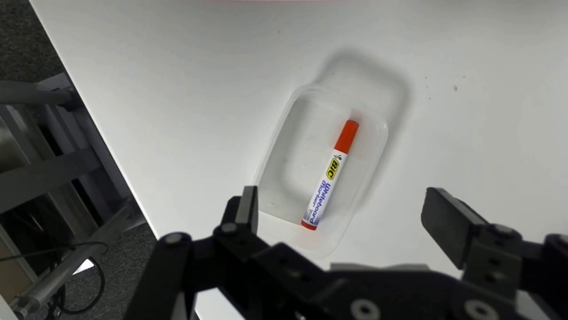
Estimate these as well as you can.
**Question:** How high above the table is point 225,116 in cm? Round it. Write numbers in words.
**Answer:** zero centimetres

